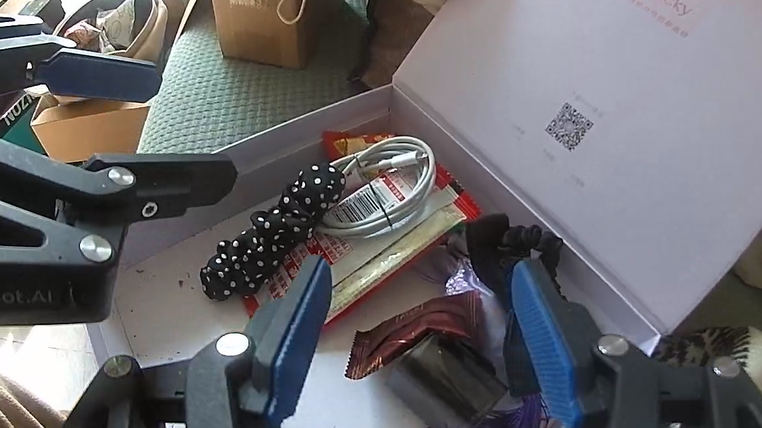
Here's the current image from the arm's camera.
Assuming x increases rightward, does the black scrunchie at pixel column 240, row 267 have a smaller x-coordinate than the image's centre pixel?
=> Yes
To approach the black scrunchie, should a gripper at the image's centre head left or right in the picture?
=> Left
